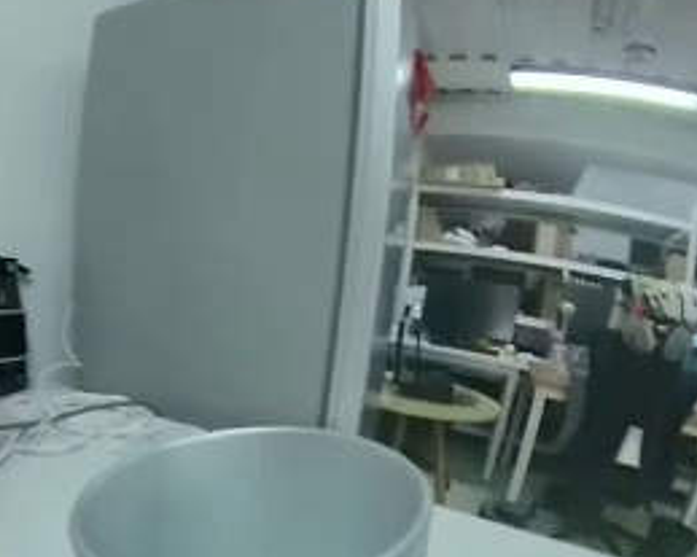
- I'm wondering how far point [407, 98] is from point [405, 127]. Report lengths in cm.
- Looks like 5.6 centimetres.
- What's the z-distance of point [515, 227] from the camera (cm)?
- I'd estimate 343.9 centimetres.
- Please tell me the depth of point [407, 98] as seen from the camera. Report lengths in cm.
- Roughly 68.5 centimetres.
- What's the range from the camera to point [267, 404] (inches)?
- Approximately 23.0 inches.
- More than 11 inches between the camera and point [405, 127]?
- Yes.
